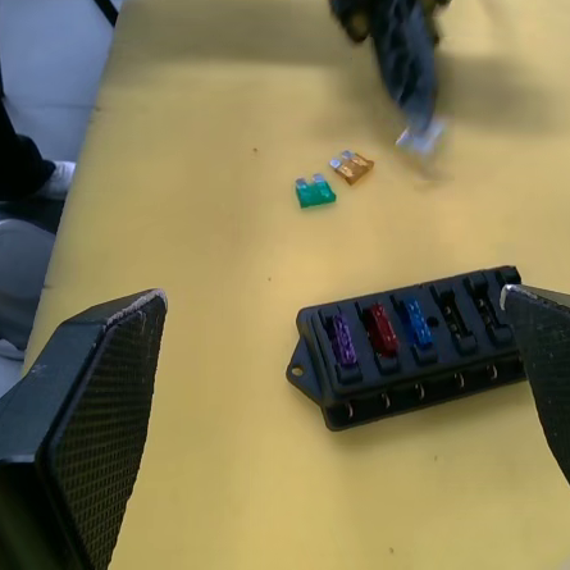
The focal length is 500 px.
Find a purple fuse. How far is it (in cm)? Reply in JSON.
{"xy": [340, 333], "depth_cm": 18.4}
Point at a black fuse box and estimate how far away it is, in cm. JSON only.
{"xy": [432, 342], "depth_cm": 18.2}
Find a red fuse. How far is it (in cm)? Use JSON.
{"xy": [377, 323], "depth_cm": 18.4}
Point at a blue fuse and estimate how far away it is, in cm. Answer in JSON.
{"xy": [414, 319], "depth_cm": 18.7}
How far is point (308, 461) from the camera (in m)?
0.19
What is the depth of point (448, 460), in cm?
19.2
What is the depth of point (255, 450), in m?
0.19
